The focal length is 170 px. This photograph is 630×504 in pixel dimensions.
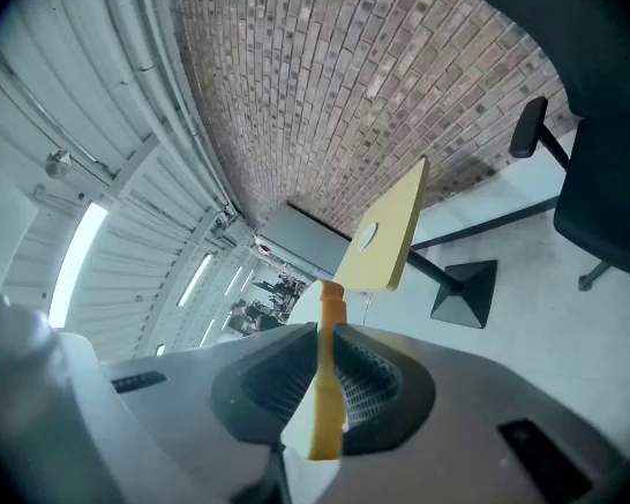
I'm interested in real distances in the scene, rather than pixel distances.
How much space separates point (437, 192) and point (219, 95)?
1.786m

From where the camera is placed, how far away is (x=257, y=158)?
5.395 feet

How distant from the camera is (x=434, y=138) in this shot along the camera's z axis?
663 millimetres

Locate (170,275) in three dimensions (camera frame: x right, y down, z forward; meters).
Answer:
(-2.934, 0.491, 2.981)

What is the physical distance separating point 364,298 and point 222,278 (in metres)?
4.768

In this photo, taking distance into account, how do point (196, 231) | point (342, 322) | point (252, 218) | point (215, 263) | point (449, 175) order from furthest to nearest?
point (215, 263), point (252, 218), point (196, 231), point (449, 175), point (342, 322)

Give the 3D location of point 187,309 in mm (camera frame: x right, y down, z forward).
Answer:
(-3753, 1719, 4422)

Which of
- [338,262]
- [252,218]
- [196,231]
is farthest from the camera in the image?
[252,218]

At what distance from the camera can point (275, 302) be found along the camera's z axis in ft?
16.583

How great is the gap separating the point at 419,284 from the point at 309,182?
4.538ft

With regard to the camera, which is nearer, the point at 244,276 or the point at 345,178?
the point at 345,178

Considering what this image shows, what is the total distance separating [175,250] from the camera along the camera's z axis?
2961mm

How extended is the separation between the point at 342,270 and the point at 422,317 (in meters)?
0.770

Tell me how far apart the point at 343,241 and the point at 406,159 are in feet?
4.868

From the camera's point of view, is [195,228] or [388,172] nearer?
[388,172]

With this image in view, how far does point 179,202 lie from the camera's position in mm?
2392

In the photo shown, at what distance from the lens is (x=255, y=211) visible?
3.559m

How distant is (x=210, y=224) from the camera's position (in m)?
3.320

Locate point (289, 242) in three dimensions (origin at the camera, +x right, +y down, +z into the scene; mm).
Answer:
(-321, -113, 2135)

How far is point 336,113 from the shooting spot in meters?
0.817

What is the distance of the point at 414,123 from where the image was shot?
2.145 feet

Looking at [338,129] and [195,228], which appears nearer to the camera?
[338,129]

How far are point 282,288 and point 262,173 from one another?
12.672 feet
